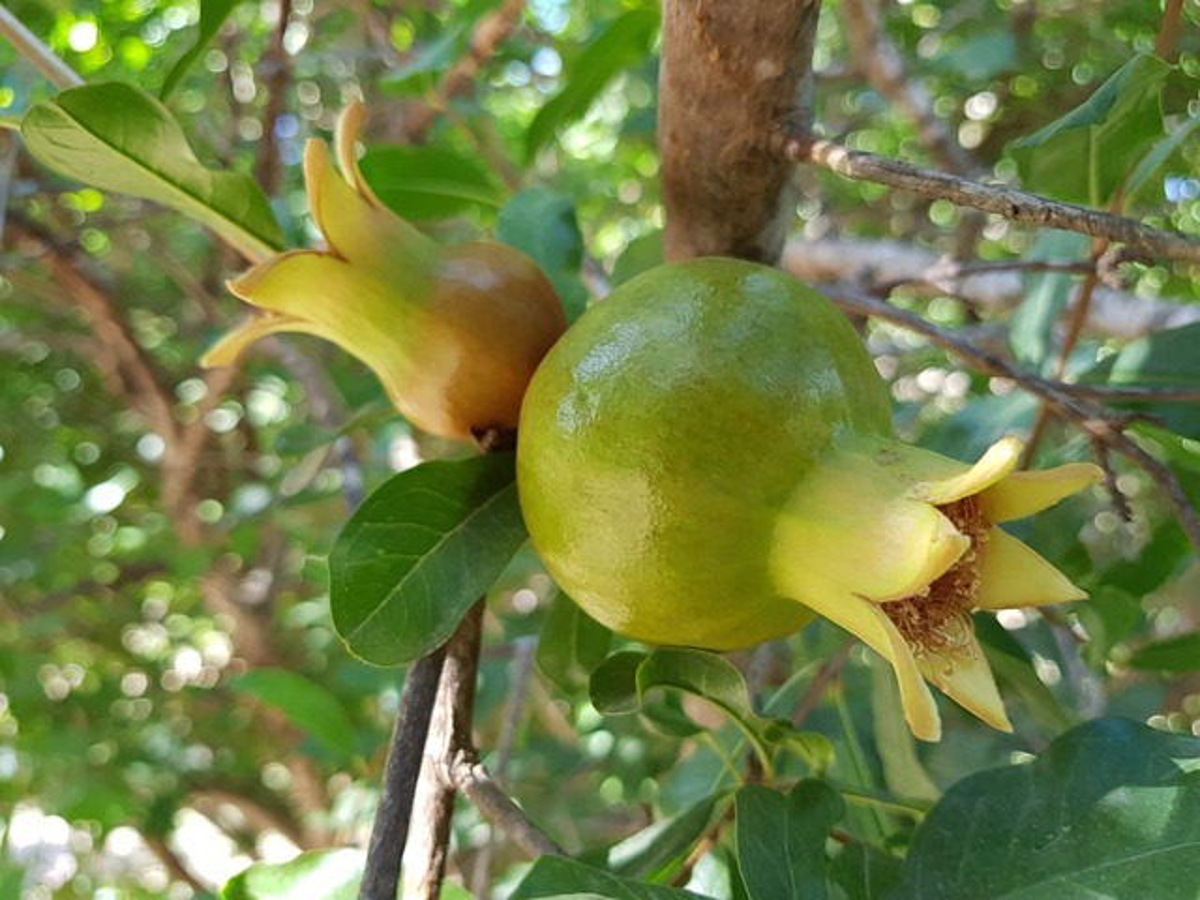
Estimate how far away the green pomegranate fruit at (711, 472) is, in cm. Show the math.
Opposite edges: (704, 258), (704, 650)
Actual span ≈ 4.9 cm
Span in pixels = 650 - 258 = 392 px
Focal length ≈ 940 px
Depth = focal length * actual span / span in pixels = 940 * 4.9 / 392 = 11.8 cm
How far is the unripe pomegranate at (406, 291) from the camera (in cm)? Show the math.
Opposite edges: (228, 282), (516, 427)
Actual span ≈ 5.0 cm
Span in pixels = sqrt((516 - 228)^2 + (427 - 282)^2) = 322 px
Depth = focal length * actual span / span in pixels = 940 * 5.0 / 322 = 14.6 cm
